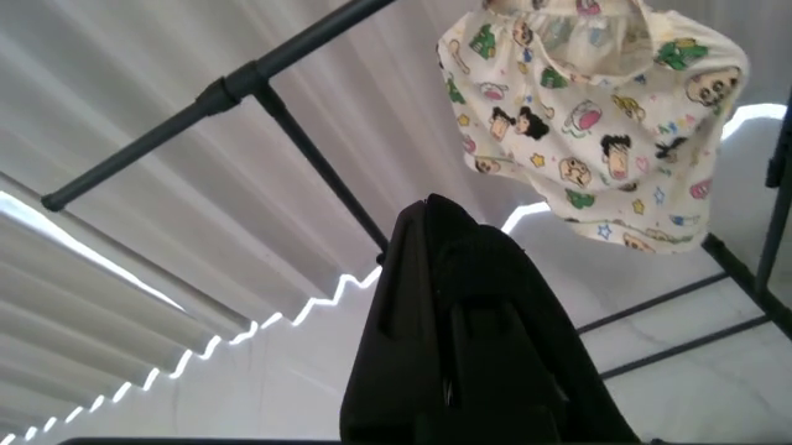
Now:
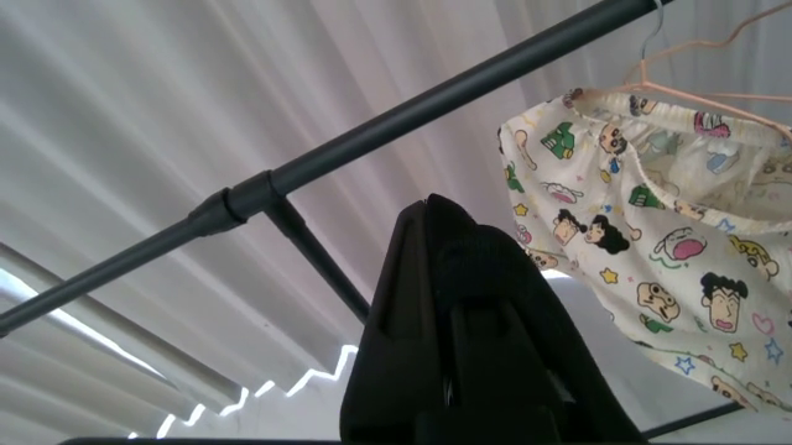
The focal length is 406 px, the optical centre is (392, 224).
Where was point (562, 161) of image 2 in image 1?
[488, 61]
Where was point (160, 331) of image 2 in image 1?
[174, 266]
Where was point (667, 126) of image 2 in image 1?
[559, 13]
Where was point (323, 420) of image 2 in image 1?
[325, 341]
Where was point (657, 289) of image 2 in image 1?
[573, 162]
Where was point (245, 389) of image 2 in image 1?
[254, 322]
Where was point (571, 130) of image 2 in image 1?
[491, 30]
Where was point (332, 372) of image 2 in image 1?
[331, 299]
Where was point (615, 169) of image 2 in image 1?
[528, 59]
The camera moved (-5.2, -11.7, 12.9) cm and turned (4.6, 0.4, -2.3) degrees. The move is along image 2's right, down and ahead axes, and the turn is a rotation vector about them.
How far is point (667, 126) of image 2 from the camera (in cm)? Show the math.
Match in image 1: (559, 13)
Lens distortion: small
Without the rotation = (559, 13) rotated by (-4.6, -0.4, 2.3) degrees = (557, 60)
Shift in x = 557 - 667 = -110 px
Pixels from centre = 557 - 392 = 165 px
Depth = (focal length * move right - pixels from centre * move ahead) / shift = (406 * (-5.2) - 165 * 12.9) / (-110) = (-2111.2 - 2128.5) / (-110) = -4239.7 / (-110) = 38.5 cm
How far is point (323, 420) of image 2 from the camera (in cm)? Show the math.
Match in image 1: (325, 341)
Lens distortion: small
Without the rotation = (325, 341) rotated by (-4.6, -0.4, 2.3) degrees = (315, 374)
Shift in y = 374 - 420 = -46 px
Pixels from centre = 374 - 224 = 150 px
Depth = (focal length * move down - pixels from centre * move ahead) / shift = (406 * (-11.7) - 150 * 12.9) / (-46) = (-4750.2 - 1935) / (-46) = -6685.2 / (-46) = 145.3 cm
